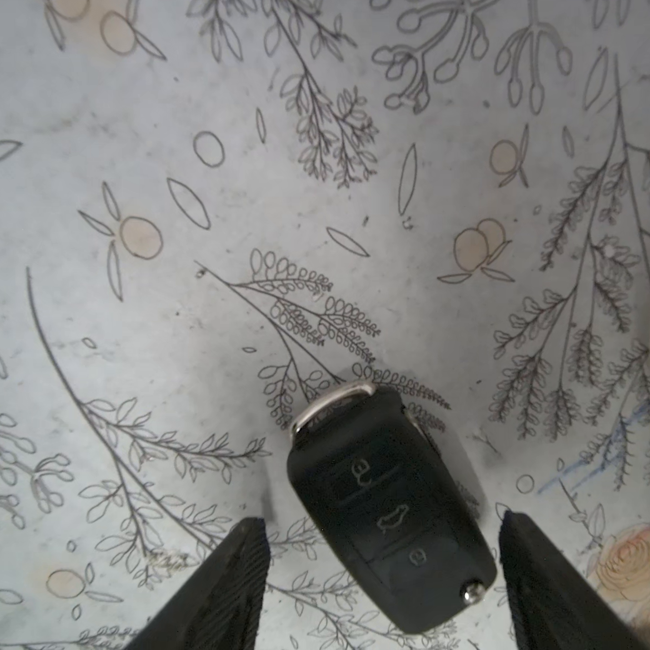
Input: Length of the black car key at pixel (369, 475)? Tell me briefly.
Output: About 65 mm, I think.
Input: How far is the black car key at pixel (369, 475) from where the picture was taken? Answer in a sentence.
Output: That's 84 mm.
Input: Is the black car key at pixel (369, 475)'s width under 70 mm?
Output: yes
